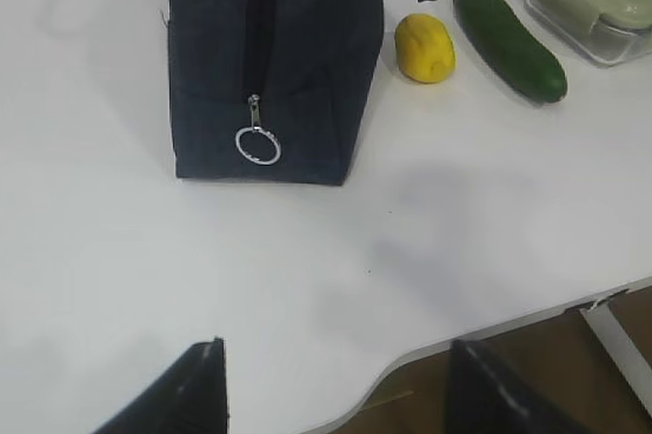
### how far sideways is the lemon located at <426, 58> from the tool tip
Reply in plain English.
The side-to-side move that centers the gripper on the lemon located at <426, 58> is 8.4 cm right.

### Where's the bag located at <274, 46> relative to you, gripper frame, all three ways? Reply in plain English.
Getting the fingertips onto the bag located at <274, 46> requires moving 3.5 cm left, 5.0 cm up and 26.8 cm forward.

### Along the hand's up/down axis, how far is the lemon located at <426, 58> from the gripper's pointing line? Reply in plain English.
The gripper's vertical error to the lemon located at <426, 58>, expressed in its own frame, is 3.0 cm up.

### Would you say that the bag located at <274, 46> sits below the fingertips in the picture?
No.

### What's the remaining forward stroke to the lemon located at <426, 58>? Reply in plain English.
Depth-wise, along the approach, the lemon located at <426, 58> lies in front of the fingers by 43.7 cm.

